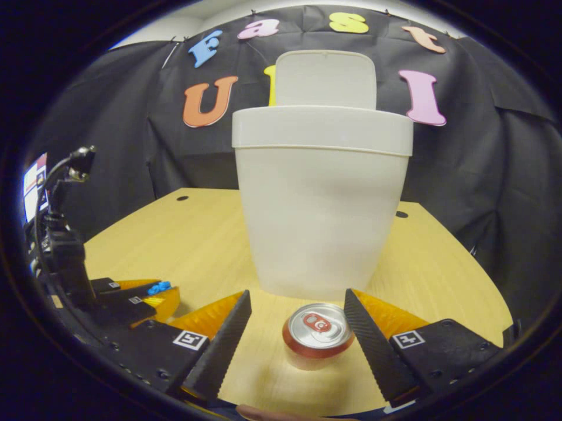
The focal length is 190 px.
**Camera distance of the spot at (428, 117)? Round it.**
Roughly 44 cm.

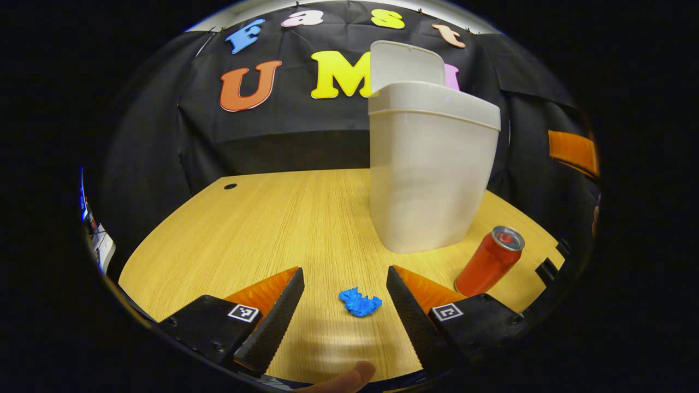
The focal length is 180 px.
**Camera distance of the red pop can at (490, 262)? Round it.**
Roughly 13 cm.

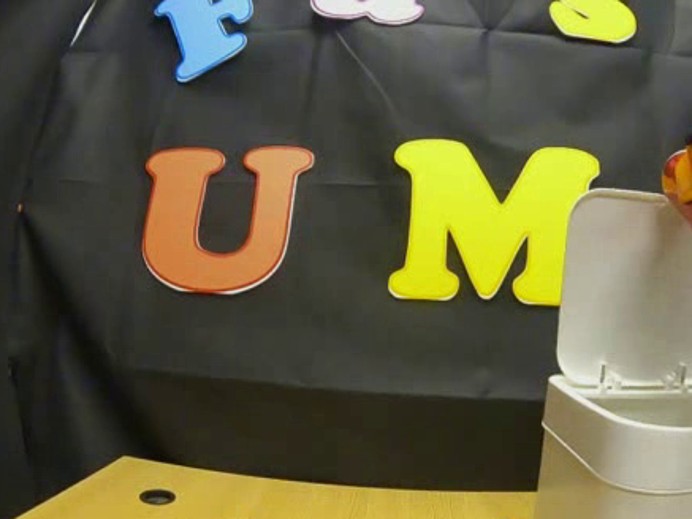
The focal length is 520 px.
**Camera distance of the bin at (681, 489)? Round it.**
Roughly 21 cm.

